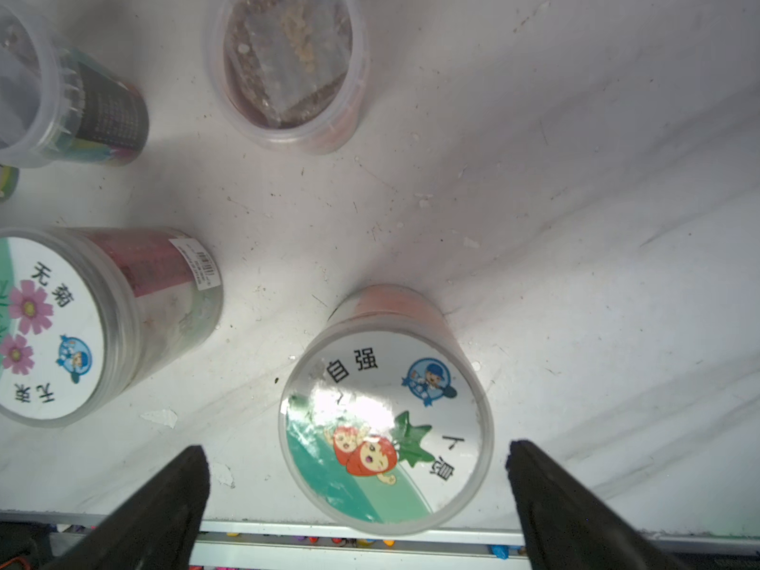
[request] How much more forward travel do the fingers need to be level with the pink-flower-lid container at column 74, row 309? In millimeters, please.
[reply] 49 millimeters
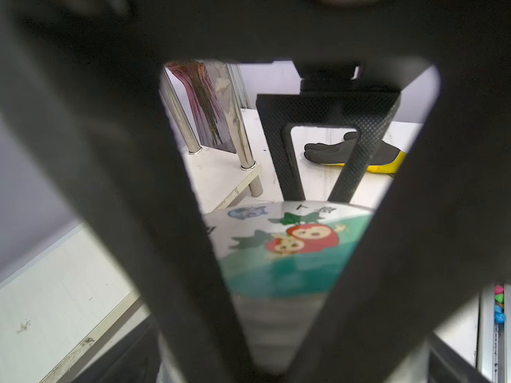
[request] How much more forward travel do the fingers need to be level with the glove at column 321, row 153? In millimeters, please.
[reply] 411 millimeters
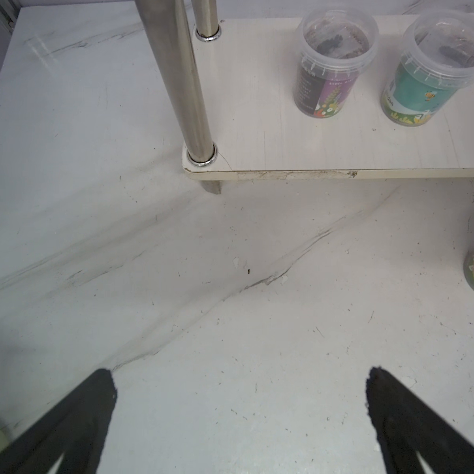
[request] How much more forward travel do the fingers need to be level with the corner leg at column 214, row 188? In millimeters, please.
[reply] 243 millimeters
